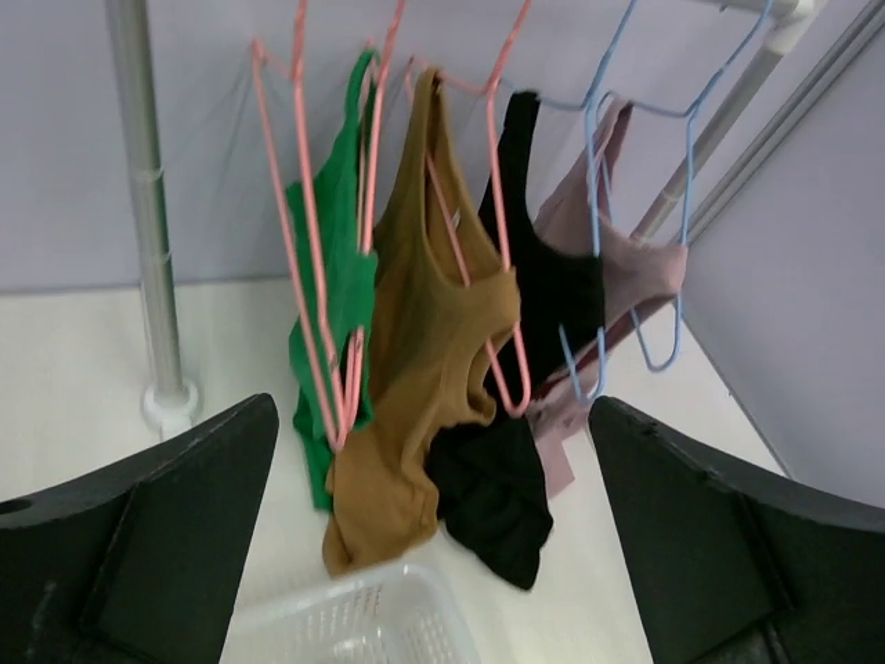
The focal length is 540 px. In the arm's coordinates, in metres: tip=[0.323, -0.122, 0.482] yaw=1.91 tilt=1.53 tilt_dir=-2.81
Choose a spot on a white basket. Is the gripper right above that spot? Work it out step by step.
White basket: pixel (392, 614)
Spot straight below the gripper: (308, 643)
Error right in the picture ~ 0.074 m
Error up in the picture ~ 0.030 m
Picture right, in the arm's axes = (cos(yaw), sin(yaw)) = (cos(1.91), sin(1.91)) = (-0.333, 0.943)
Picture up, in the arm's axes = (-sin(yaw), cos(yaw)) = (-0.943, -0.333)
Move = error right * picture right + error up * picture up = 0.074 * (-0.333, 0.943) + 0.030 * (-0.943, -0.333) = (-0.053, 0.060) m
Goal = tip + move = (0.323, -0.122) + (-0.053, 0.060) = (0.270, -0.062) m
Distance to move = sqrt((-0.053)**2 + 0.060**2) = 0.080 m
Lined up (within 0.02 m)? 0.080 >= 0.02, so no
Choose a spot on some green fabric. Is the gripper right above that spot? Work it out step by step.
Green fabric: pixel (349, 269)
Spot straight below the gripper: (308, 643)
Error right in the picture ~ -0.027 m, ignoring height (the point only appears right of the landing spot because of the viewpoint)
Error up in the picture ~ 0.177 m
Picture right, in the arm's axes = (cos(yaw), sin(yaw)) = (cos(1.91), sin(1.91)) = (-0.333, 0.943)
Picture up, in the arm's axes = (-sin(yaw), cos(yaw)) = (-0.943, -0.333)
Move = error right * picture right + error up * picture up = -0.027 * (-0.333, 0.943) + 0.177 * (-0.943, -0.333) = (-0.158, -0.084) m
Goal = tip + move = (0.323, -0.122) + (-0.158, -0.084) = (0.165, -0.206) m
Distance to move = sqrt((-0.158)**2 + (-0.084)**2) = 0.179 m
Lined up (within 0.02 m)? 0.179 >= 0.02, so no
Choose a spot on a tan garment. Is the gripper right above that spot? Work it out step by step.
Tan garment: pixel (432, 321)
Spot straight below the gripper: (308, 643)
Error right in the picture ~ 0.053 m
Error up in the picture ~ 0.218 m
Picture right, in the arm's axes = (cos(yaw), sin(yaw)) = (cos(1.91), sin(1.91)) = (-0.333, 0.943)
Picture up, in the arm's axes = (-sin(yaw), cos(yaw)) = (-0.943, -0.333)
Move = error right * picture right + error up * picture up = 0.053 * (-0.333, 0.943) + 0.218 * (-0.943, -0.333) = (-0.223, -0.023) m
Goal = tip + move = (0.323, -0.122) + (-0.223, -0.023) = (0.100, -0.145) m
Distance to move = sqrt((-0.223)**2 + (-0.023)**2) = 0.224 m
Lined up (within 0.02 m)? 0.224 >= 0.02, so no
